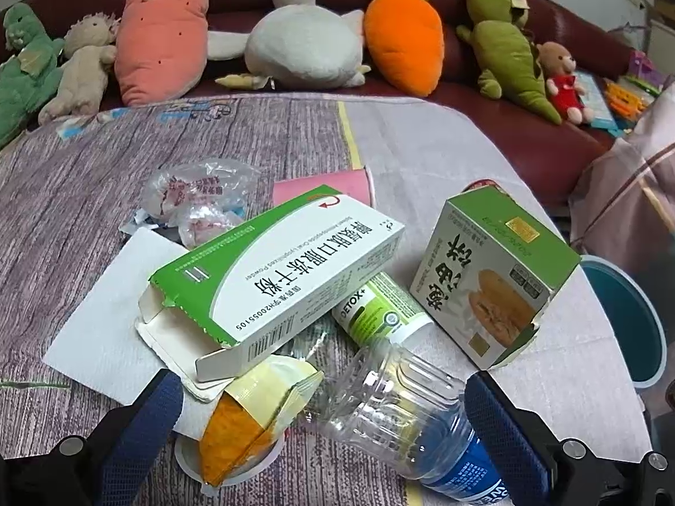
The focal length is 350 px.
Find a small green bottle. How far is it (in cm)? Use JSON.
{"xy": [377, 307], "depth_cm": 22.6}
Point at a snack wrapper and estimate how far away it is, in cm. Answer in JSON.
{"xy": [240, 433], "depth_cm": 15.9}
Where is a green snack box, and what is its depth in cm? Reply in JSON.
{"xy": [497, 273], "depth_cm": 20.5}
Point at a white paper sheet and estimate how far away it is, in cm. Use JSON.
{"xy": [114, 319], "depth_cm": 18.9}
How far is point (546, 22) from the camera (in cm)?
88.7
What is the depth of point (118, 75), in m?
0.66
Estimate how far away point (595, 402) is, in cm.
22.6
